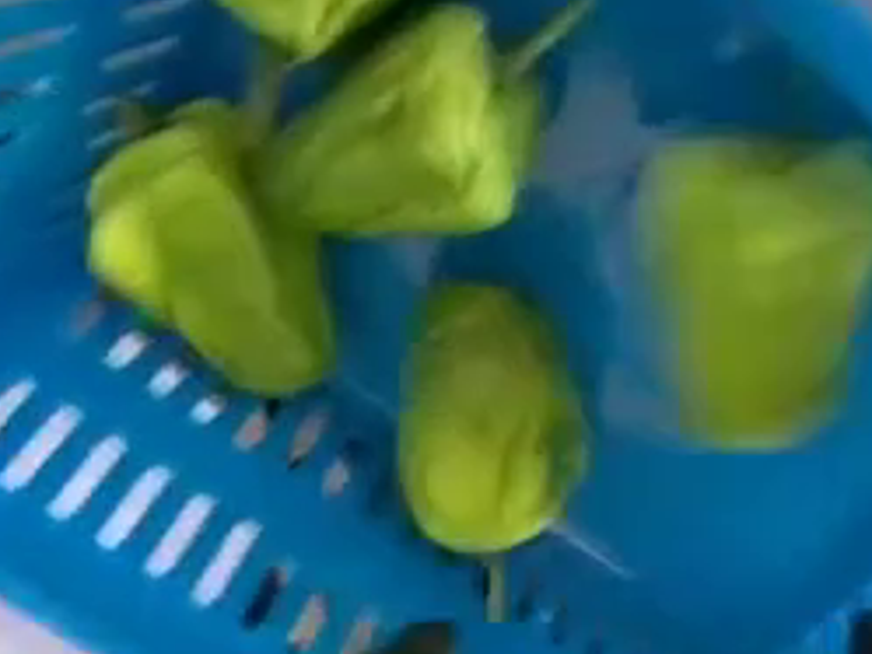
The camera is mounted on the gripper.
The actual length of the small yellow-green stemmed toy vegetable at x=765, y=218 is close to 1.6 inches.
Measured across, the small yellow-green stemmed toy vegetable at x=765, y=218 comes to 1.0 inches.
